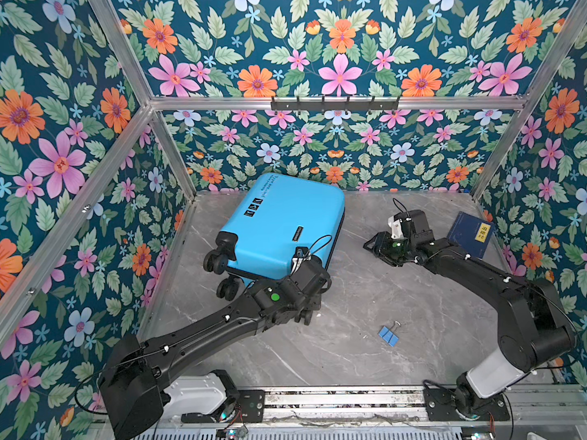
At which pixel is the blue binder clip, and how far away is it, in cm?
(389, 335), 84.7 cm
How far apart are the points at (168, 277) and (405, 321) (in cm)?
77.9
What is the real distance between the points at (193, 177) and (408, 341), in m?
0.985
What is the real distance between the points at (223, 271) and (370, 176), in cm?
68.3
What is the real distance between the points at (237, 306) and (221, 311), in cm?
2.6
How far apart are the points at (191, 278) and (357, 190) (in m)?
0.716
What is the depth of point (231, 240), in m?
0.805
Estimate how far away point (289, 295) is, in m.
0.591
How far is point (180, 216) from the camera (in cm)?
120.4
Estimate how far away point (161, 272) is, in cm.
105.2
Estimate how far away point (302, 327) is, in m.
0.880
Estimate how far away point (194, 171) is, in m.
1.189
